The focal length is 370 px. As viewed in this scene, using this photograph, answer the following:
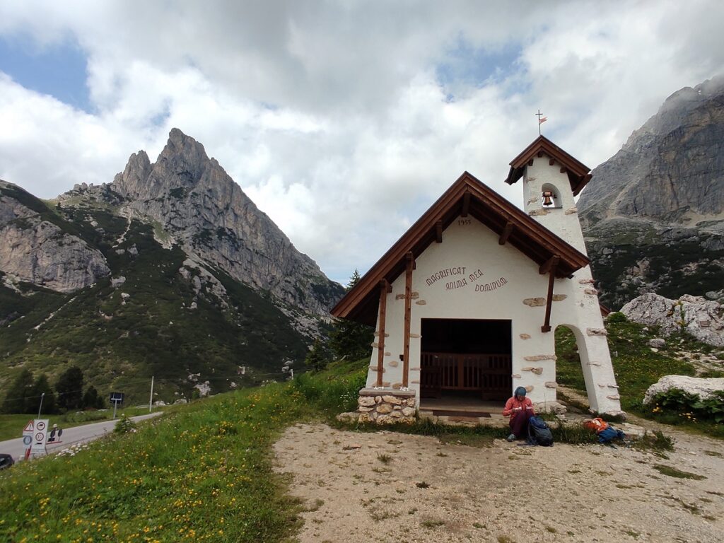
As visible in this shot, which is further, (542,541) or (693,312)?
(693,312)

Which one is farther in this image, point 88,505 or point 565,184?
point 565,184

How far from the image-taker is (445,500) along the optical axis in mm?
5457

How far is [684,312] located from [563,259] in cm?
1509

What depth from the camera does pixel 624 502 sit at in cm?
550

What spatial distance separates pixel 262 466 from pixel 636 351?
18.9 m

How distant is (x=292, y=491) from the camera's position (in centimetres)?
580

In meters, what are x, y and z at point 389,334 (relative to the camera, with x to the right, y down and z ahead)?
(0.81, 1.88, 11.06)

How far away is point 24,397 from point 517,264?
7464 cm

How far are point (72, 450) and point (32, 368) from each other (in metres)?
85.2

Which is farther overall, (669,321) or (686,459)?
(669,321)

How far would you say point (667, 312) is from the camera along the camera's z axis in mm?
20547

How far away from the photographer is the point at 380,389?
10.2 m

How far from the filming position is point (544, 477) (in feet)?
21.0

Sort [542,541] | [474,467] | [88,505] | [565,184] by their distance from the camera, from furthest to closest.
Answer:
[565,184], [474,467], [88,505], [542,541]

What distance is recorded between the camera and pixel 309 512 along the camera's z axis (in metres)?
5.07

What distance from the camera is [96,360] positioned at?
78000mm

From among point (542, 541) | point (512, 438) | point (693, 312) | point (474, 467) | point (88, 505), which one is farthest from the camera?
point (693, 312)

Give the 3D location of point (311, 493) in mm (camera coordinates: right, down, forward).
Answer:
(-775, 3407, 5719)

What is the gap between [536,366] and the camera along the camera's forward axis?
10.5m

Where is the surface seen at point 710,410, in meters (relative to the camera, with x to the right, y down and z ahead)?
(9.78, 3.90, 10.48)

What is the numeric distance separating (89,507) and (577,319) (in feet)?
38.6

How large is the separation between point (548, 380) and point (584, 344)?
1.63 meters
